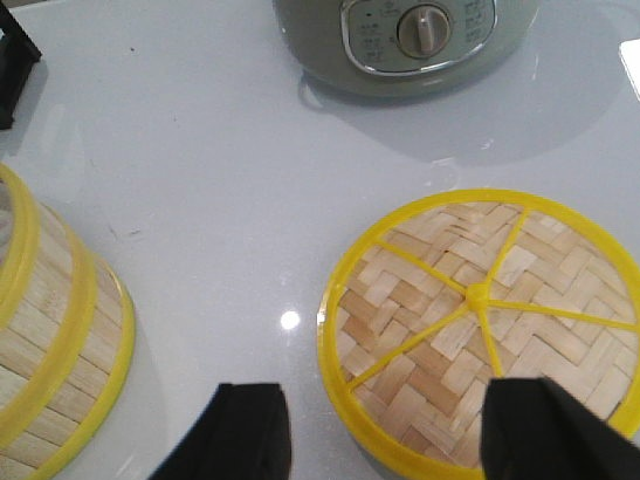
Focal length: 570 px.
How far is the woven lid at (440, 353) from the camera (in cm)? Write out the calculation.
True size ≈ 22.0 cm
Opposite edges: (333, 401), (637, 268)
Size in pixels = √((637 − 333)² + (401 − 268)²) = 332 px
Distance from the camera = focal length × true size ÷ size in pixels = 570 × 22.0 ÷ 332 = 37.8 cm
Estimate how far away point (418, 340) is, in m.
0.366
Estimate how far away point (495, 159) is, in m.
0.483
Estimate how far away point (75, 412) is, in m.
0.374
